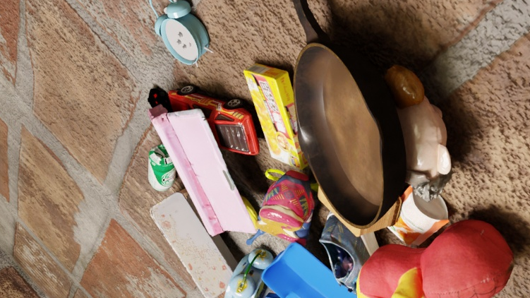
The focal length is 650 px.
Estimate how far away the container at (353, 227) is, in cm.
89.5
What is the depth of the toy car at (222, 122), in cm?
104.3
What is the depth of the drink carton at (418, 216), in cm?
89.4
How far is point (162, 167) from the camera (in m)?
1.230
